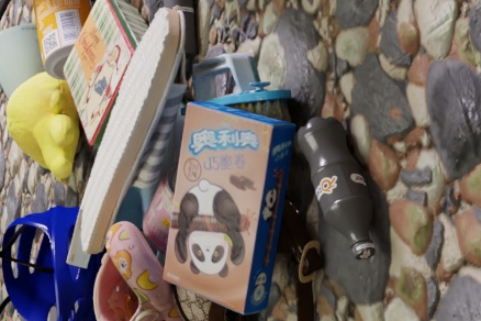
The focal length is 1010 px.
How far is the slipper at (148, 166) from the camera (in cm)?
104.9
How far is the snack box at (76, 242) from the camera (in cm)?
116.1
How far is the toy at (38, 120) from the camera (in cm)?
133.5
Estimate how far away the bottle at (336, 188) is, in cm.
73.2
